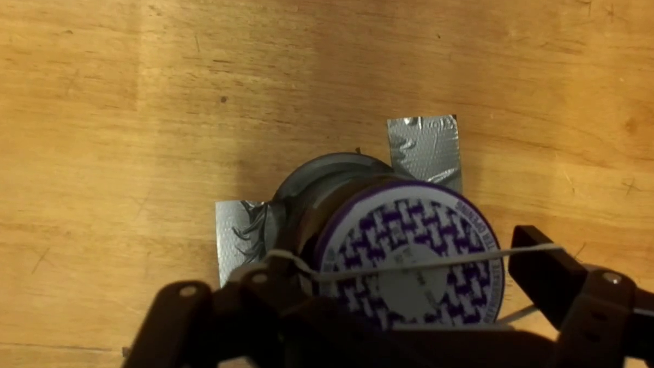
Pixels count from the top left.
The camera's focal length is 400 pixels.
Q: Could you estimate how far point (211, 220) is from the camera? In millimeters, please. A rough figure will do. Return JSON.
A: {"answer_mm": 256}
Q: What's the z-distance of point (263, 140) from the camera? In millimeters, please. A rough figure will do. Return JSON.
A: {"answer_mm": 258}
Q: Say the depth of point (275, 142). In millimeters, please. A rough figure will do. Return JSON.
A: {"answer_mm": 259}
